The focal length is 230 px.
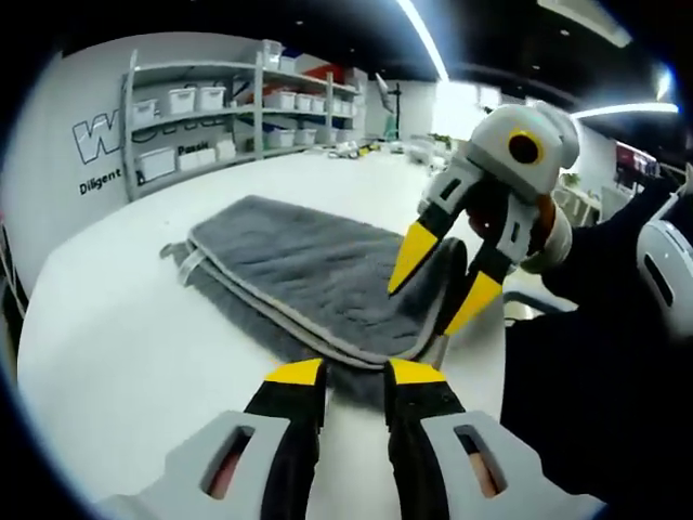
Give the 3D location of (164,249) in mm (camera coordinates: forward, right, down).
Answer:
(264, -284, -13)

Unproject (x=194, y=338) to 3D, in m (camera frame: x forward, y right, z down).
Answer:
(0.152, -0.131, 0.067)

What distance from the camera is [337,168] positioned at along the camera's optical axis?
840 mm

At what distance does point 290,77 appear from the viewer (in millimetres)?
2411

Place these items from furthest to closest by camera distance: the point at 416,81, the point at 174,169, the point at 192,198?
the point at 416,81 > the point at 174,169 > the point at 192,198

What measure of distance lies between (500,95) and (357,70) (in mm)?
3497

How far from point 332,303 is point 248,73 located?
316.7 cm

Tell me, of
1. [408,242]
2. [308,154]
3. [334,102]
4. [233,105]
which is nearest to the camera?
[408,242]

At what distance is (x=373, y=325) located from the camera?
0.159 metres

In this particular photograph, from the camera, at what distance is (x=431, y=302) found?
17.4 cm

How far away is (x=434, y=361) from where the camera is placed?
14.8cm

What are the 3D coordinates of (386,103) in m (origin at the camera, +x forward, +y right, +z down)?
(1.790, 0.329, -1.452)

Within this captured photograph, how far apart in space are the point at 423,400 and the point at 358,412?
6.4 centimetres

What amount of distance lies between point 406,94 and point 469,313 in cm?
642.9

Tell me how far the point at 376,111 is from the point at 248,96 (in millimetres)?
3584

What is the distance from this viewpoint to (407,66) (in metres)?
3.891

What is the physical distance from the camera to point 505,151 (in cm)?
12.1

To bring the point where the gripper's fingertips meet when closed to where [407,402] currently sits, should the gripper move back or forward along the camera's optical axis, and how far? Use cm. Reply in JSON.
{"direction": "back", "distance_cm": 5.2}

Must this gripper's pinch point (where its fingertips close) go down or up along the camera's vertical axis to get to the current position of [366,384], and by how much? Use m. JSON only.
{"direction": "down", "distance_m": 0.029}

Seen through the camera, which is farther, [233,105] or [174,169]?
[233,105]

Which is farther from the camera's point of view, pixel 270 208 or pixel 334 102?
pixel 334 102

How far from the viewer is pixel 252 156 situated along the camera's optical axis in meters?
2.355

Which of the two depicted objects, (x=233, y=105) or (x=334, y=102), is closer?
(x=233, y=105)

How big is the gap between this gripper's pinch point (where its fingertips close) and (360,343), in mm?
19

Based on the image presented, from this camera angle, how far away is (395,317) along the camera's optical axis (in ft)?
0.543

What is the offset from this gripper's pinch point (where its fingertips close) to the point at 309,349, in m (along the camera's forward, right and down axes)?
(0.026, -0.027, 0.013)

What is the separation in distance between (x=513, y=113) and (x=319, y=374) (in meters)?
0.192
